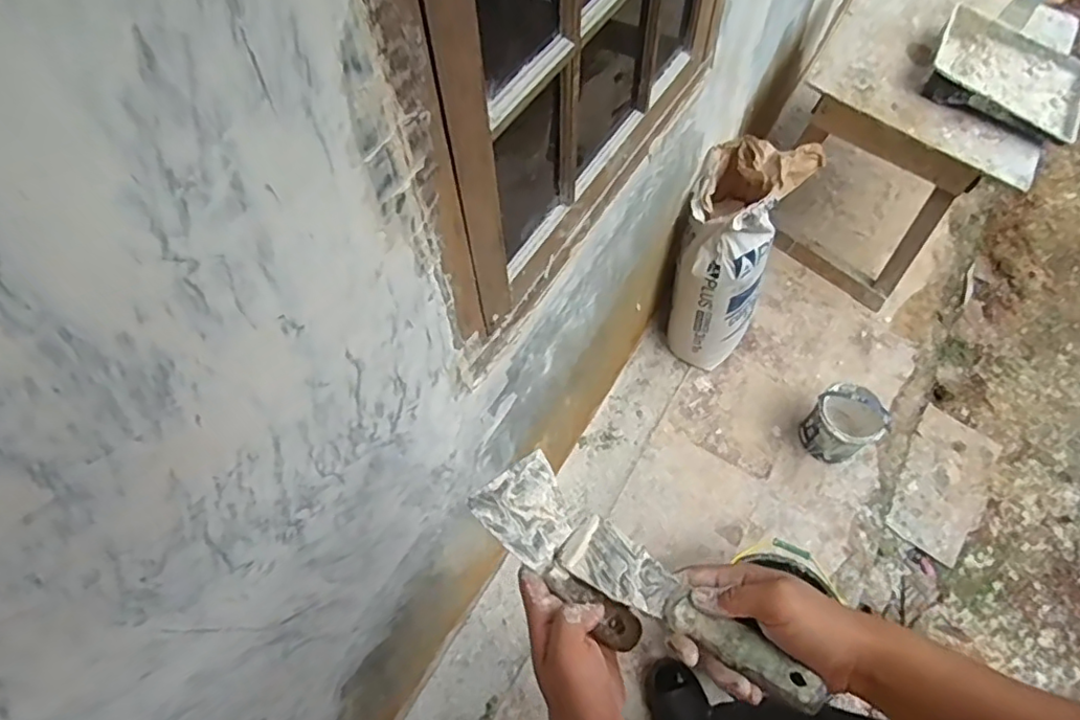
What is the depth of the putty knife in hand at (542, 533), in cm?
45.9
